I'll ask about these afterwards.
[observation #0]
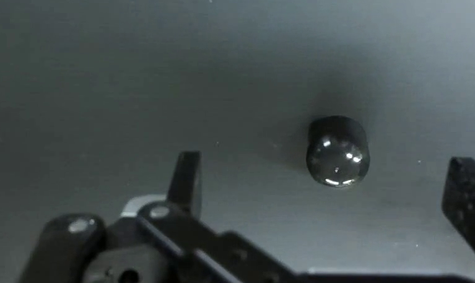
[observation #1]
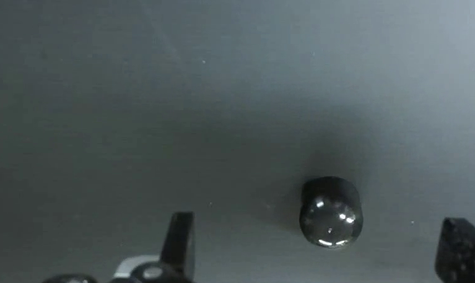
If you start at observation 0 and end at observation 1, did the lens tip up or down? Up.
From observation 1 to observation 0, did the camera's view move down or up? Down.
